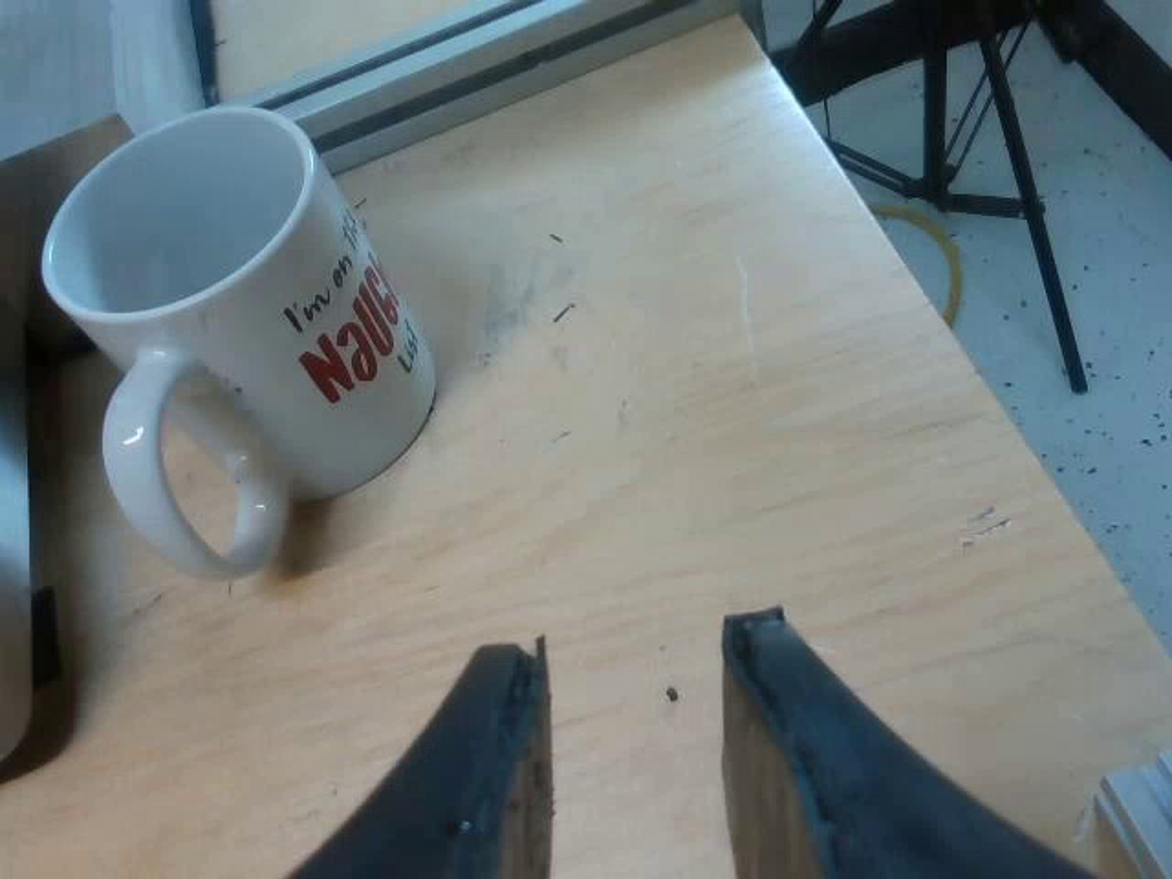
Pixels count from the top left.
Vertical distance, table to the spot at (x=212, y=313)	4 in
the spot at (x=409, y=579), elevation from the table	0 in
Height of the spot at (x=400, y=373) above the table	1 in
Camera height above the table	11 in
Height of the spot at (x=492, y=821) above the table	7 in
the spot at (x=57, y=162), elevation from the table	3 in
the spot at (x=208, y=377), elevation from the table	3 in
